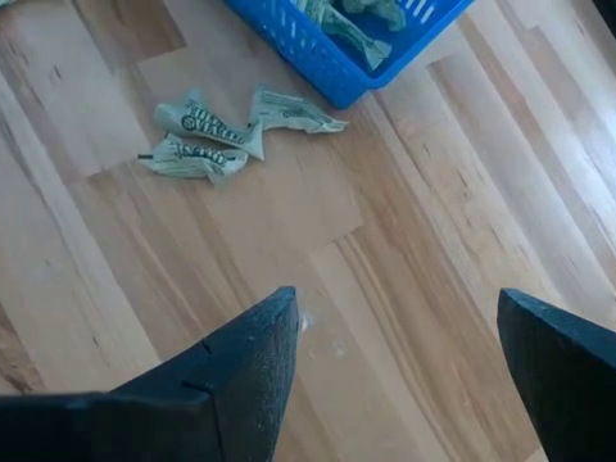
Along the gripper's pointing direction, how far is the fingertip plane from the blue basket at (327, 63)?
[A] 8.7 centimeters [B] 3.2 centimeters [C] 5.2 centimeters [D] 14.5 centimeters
D
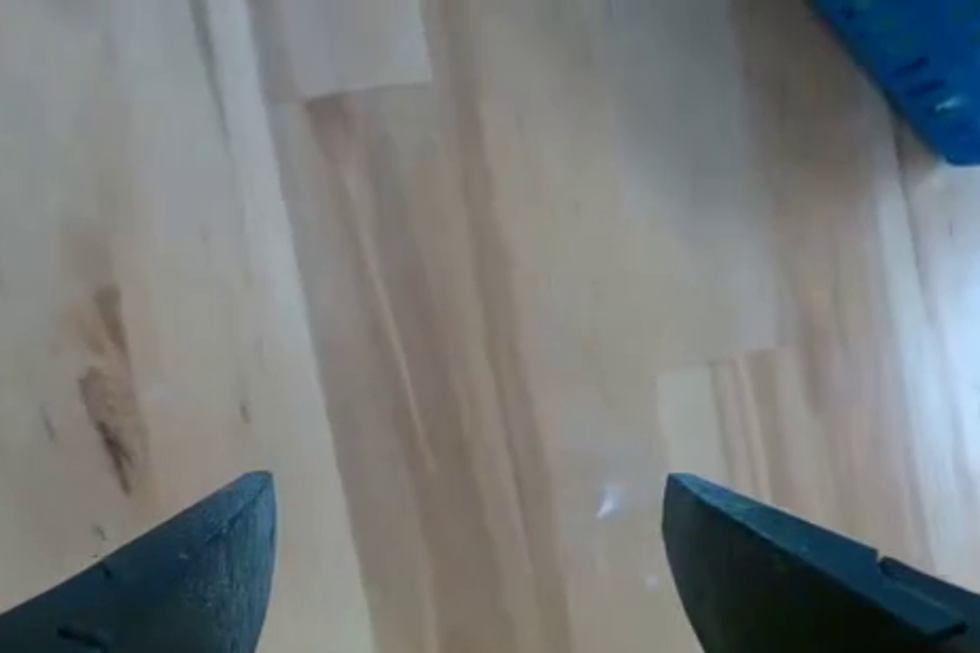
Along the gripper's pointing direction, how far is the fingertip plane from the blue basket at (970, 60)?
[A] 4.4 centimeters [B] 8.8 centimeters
B
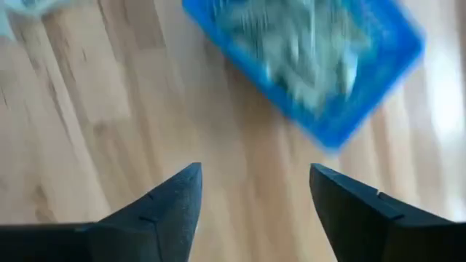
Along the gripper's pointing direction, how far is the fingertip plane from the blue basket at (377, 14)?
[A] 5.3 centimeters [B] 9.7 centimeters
B
